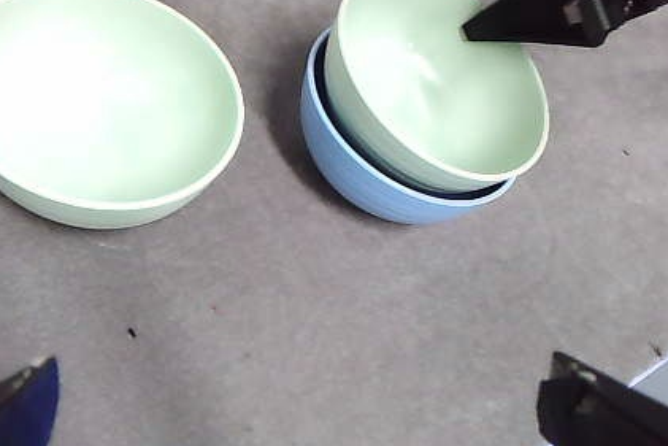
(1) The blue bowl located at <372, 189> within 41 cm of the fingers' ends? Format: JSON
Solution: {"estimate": true}
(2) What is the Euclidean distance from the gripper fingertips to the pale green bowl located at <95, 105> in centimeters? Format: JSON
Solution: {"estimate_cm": 30.6}
